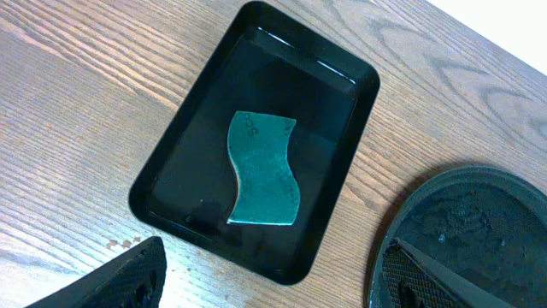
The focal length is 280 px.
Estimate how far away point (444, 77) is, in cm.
41.2
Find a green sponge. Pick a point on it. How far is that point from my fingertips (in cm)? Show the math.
Where the fingertips would meet: pixel (273, 252), depth: about 9.5 cm
Green sponge: pixel (259, 132), depth: about 29.1 cm
Forward = object depth - fingertip depth = 29.1 - 9.5 = 19.6 cm
Right of the fingertips: about -1.6 cm
Down from the fingertips: about -5.7 cm
Total distance = sqrt(forward^2 + right^2 + down^2) = sqrt(19.6^2 + (-1.6)^2 + (-5.7)^2) = 20.5 cm
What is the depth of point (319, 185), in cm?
33.0
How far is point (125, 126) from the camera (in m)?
0.294
